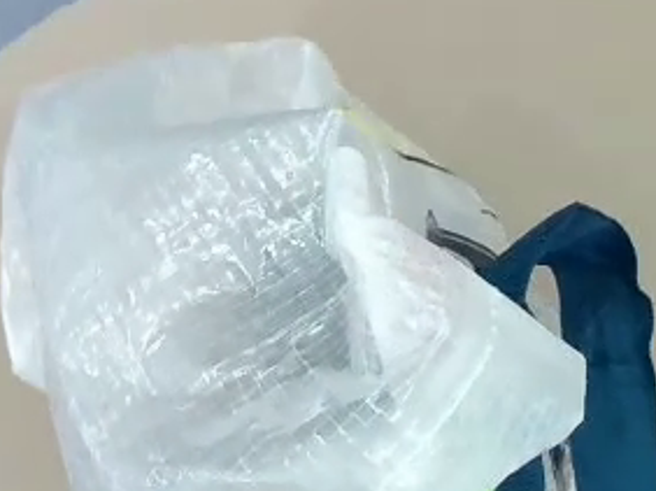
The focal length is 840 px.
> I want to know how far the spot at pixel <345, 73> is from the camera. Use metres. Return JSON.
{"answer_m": 0.41}
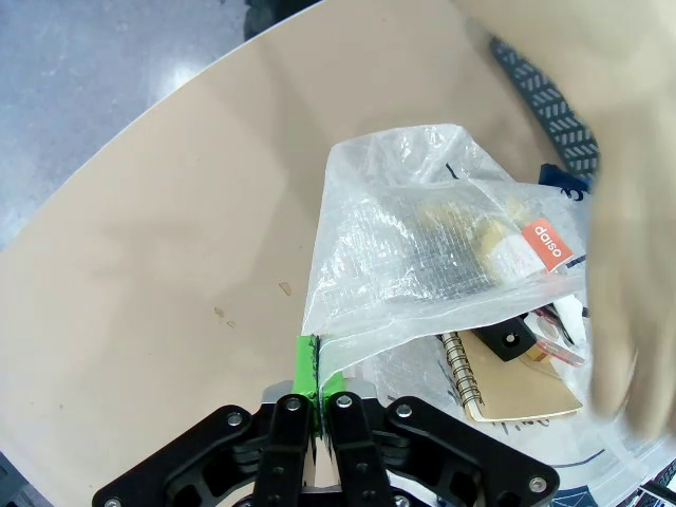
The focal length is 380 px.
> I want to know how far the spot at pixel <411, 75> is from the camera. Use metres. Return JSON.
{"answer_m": 0.33}
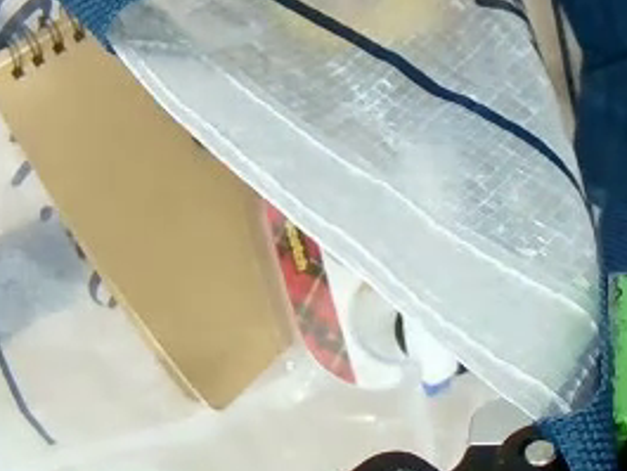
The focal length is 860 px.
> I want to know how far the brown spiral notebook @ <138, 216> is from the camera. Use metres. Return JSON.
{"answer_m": 0.28}
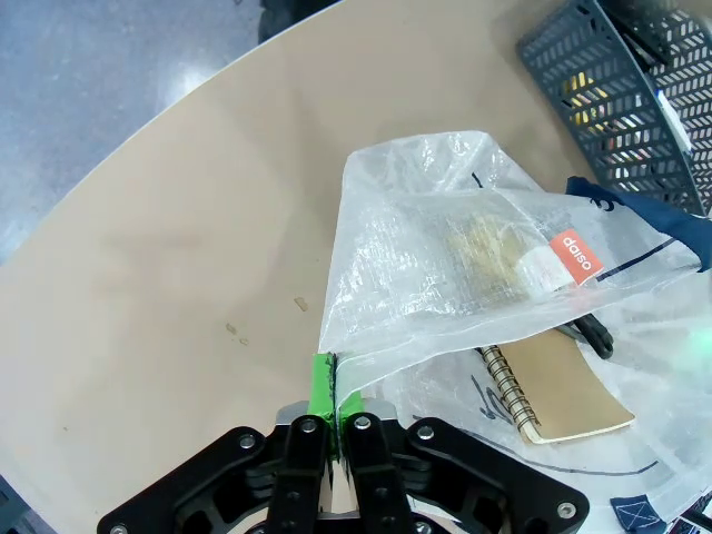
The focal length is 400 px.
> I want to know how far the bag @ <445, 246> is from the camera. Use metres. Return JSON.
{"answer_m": 0.21}
